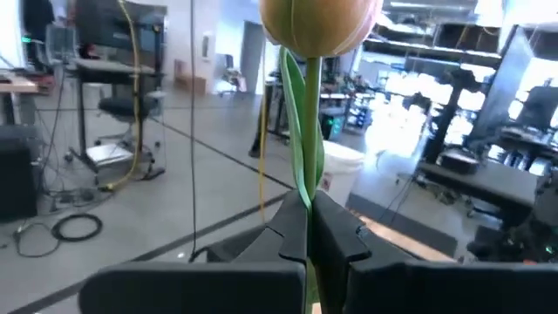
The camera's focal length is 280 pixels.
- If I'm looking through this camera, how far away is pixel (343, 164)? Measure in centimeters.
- approximately 254cm
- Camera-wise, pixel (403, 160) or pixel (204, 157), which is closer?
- pixel (204, 157)
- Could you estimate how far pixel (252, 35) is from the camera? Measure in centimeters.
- approximately 574cm
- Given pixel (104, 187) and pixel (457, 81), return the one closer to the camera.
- pixel (457, 81)
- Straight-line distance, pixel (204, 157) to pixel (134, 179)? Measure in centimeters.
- approximately 97cm
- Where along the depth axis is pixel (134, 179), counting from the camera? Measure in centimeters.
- approximately 268cm
